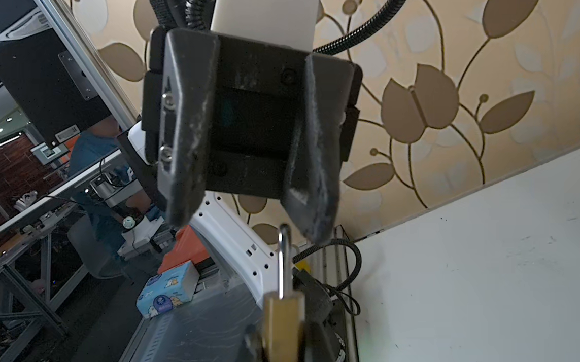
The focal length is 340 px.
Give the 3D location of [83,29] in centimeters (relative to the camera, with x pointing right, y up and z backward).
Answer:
(-42.5, 29.4, -66.8)

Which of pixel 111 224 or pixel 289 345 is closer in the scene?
pixel 289 345

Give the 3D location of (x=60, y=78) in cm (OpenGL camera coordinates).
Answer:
(-53.5, 22.7, -76.8)

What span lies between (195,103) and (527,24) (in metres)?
0.730

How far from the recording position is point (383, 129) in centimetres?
71.3

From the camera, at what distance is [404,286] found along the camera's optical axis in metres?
0.590

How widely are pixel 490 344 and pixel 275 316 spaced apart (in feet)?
1.552

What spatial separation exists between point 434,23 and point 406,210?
0.379 meters

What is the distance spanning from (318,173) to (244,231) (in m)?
0.406

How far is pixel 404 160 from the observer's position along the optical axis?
740mm

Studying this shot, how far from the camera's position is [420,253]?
24.71 inches

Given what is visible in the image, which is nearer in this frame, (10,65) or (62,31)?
(62,31)

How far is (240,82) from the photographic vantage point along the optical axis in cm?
14.9

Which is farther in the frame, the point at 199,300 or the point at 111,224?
the point at 111,224

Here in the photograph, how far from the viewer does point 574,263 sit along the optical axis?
47.5 cm

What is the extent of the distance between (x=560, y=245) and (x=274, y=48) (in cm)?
54.9

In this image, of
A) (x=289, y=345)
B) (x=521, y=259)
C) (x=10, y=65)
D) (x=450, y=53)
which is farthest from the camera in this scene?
(x=10, y=65)

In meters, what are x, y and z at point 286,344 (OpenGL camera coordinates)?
(-0.001, -0.036, -0.086)

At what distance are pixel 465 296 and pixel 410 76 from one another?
0.379 metres

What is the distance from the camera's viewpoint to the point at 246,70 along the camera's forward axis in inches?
5.77

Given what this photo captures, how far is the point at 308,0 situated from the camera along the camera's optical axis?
0.141 meters

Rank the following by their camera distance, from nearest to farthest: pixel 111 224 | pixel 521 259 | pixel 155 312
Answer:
pixel 521 259 → pixel 155 312 → pixel 111 224

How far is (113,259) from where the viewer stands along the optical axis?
166.7 cm
